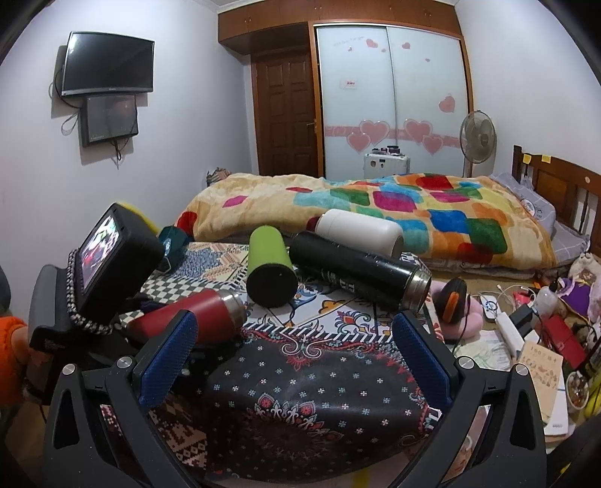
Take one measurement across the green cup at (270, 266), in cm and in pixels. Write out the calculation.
Actual size ≈ 5.6 cm
Edges: (247, 266), (292, 266)
Apparent size = 292 - 247 = 45 px
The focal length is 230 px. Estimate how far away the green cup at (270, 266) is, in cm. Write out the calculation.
Distance from the camera = focal length × actual size / apparent size = 230 × 5.6 / 45 = 28.6 cm
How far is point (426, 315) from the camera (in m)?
0.253
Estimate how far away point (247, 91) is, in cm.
243.0
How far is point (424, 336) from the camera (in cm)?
8.5
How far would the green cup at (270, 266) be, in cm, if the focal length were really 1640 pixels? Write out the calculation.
Distance from the camera = focal length × actual size / apparent size = 1640 × 5.6 / 45 = 204.1 cm
